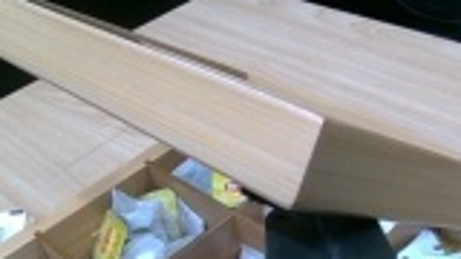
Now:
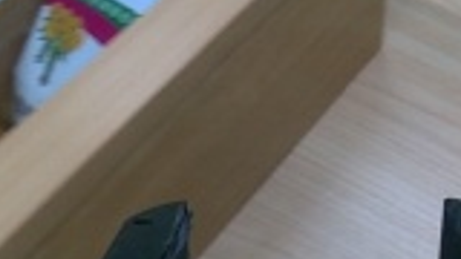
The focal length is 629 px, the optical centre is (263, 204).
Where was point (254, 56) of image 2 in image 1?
out of view
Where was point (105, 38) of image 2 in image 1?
out of view
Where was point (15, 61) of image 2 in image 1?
out of view
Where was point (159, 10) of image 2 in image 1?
out of view
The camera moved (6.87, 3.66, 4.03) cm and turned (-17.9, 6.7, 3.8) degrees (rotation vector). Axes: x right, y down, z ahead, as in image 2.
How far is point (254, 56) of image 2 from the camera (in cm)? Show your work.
Same point in image 1: out of view, so can't triangulate
Estimated depth ≈ 19.7 cm
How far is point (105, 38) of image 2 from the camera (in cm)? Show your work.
Same point in image 1: out of view, so can't triangulate
Estimated depth ≈ 20.0 cm
